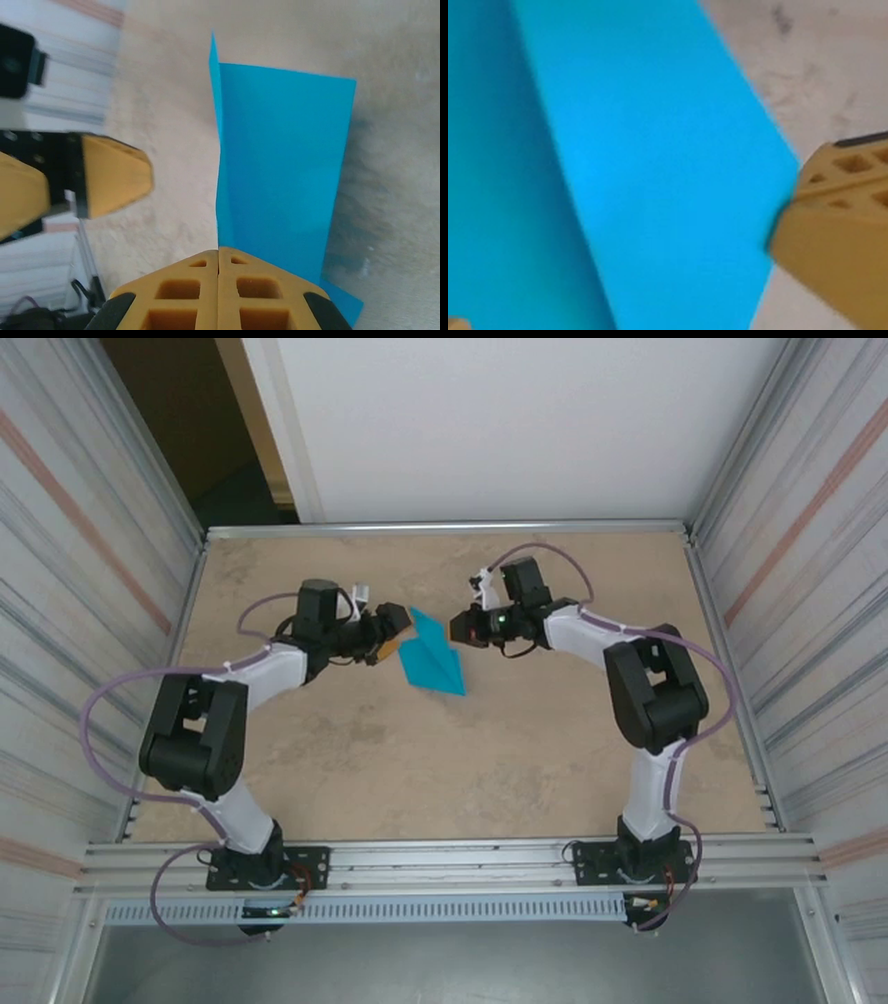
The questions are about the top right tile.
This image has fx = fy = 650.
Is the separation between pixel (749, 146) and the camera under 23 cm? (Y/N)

Y

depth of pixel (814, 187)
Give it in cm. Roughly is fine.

Approximately 16 cm.

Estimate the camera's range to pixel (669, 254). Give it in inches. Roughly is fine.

Estimated at 6 in.

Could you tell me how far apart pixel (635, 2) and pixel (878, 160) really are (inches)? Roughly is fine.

Just about 4 in.

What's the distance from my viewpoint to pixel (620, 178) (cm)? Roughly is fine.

Depth: 14 cm.

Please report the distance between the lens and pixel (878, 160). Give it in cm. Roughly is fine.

Its depth is about 18 cm.

